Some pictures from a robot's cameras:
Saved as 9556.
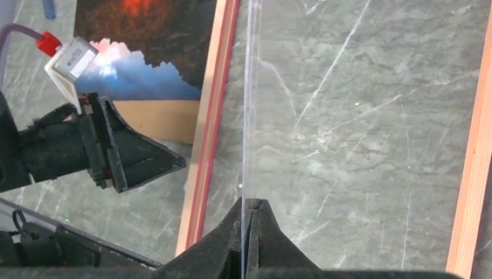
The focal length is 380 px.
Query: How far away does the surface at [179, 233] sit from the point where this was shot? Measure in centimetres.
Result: ~50.5 centimeters
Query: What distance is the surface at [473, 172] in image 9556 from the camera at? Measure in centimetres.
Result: ~34.3 centimeters
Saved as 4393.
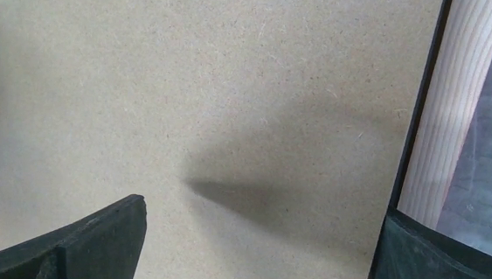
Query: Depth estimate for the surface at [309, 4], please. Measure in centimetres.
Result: ~12.4 centimeters
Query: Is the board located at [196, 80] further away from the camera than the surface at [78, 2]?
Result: no
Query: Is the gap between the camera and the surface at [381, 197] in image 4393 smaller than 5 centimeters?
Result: no
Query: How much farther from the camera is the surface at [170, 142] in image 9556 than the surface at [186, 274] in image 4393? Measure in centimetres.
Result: 34.5 centimeters
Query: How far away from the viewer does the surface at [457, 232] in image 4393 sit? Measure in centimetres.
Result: ~14.3 centimeters
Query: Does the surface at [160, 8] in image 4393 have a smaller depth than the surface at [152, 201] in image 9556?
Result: yes
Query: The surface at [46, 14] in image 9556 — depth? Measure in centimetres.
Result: ~72.0 centimeters
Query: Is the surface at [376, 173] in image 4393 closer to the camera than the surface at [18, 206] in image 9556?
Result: yes
